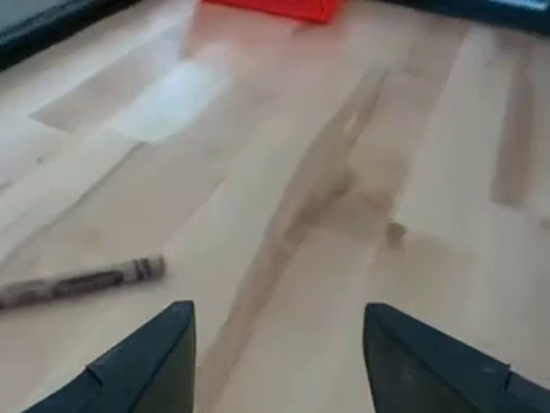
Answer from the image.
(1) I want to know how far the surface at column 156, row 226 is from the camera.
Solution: The surface at column 156, row 226 sits about 254 mm away.
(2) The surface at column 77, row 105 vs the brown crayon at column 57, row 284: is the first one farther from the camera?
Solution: Yep.
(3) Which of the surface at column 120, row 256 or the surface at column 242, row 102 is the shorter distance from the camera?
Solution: It's the surface at column 120, row 256.
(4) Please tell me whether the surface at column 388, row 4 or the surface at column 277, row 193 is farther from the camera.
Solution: It would be the surface at column 388, row 4.
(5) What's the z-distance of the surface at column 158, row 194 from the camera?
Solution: The surface at column 158, row 194 sits about 272 mm away.
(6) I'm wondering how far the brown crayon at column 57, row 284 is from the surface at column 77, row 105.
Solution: About 156 mm.
